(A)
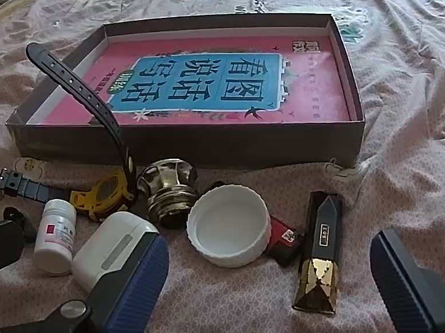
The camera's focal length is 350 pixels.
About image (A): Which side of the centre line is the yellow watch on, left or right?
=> left
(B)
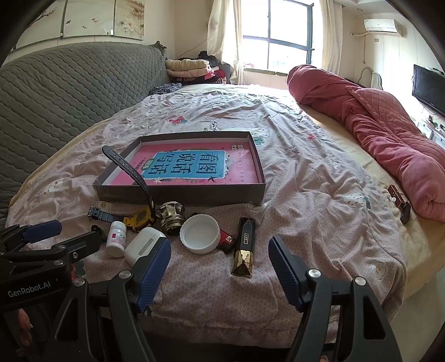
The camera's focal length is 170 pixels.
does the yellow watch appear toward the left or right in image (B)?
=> left
